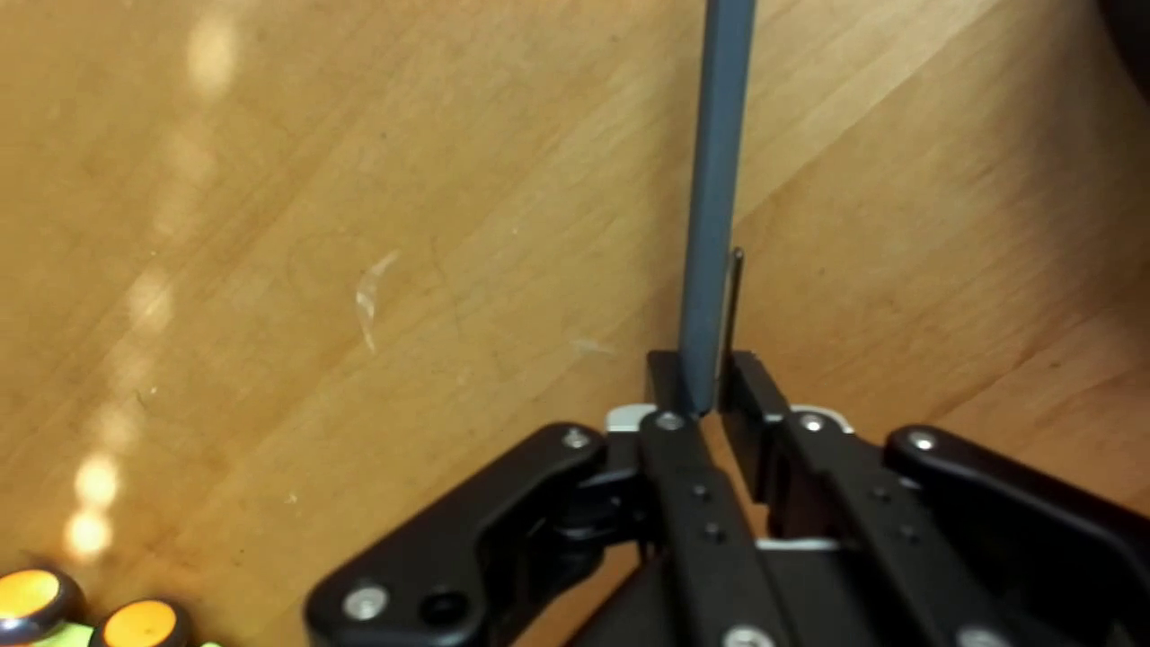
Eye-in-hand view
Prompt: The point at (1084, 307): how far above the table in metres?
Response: 0.000 m

